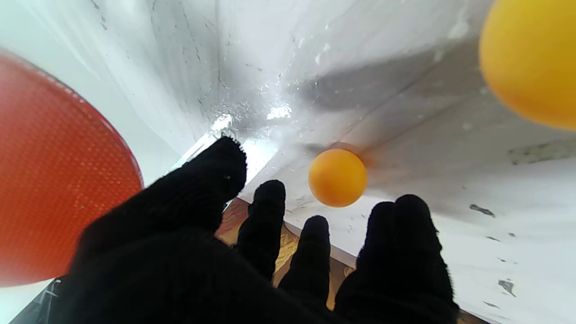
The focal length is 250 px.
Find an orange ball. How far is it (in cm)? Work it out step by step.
Pixel: (336, 174)
Edge pixels: (308, 178), (366, 178)
Apparent span = 366 - 308 = 58 px
Real span ≈ 3.8 cm
Distance = focal length · real span / apparent span = 250 · 3.8 / 58 = 16.4 cm
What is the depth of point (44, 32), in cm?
58.0
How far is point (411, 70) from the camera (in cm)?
10.0
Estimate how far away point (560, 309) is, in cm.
15.8
